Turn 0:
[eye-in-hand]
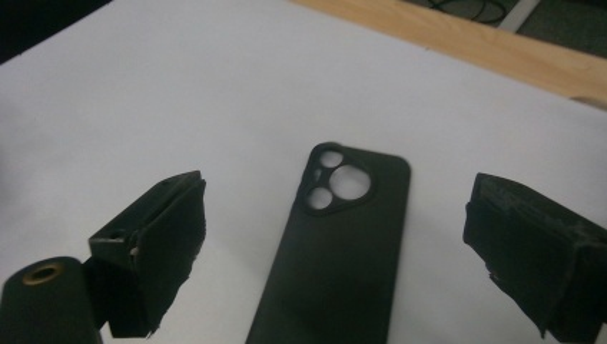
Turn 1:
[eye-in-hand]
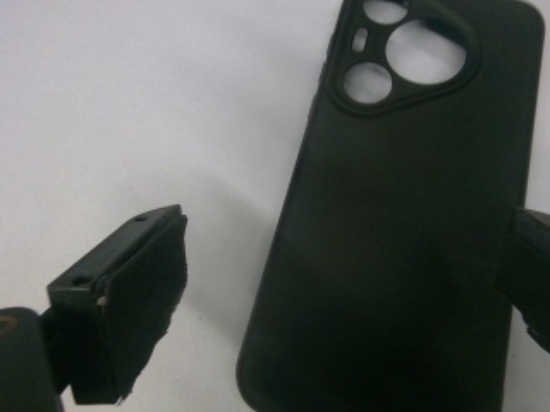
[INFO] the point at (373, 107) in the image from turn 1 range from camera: 12.9 centimeters
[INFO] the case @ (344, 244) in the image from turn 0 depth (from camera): 20.1 centimeters
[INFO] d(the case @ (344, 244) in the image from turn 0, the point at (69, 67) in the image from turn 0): 36.3 centimeters
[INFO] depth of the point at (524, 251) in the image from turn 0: 7.0 centimeters
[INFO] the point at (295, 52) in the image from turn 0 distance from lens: 32.6 centimeters
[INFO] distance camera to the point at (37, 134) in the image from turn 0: 29.6 centimeters
